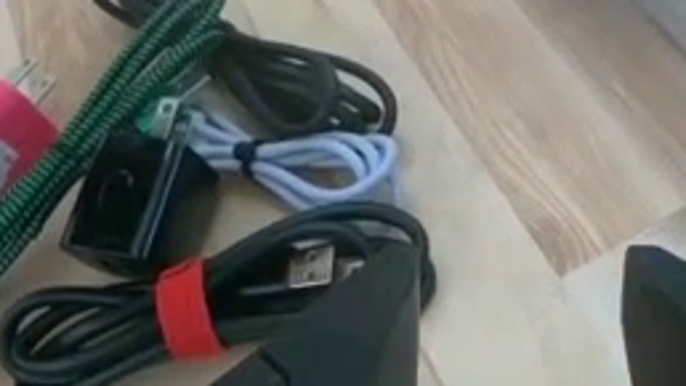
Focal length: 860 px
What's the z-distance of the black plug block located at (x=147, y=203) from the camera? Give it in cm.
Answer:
25.7
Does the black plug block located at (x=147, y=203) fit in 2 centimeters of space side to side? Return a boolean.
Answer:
False
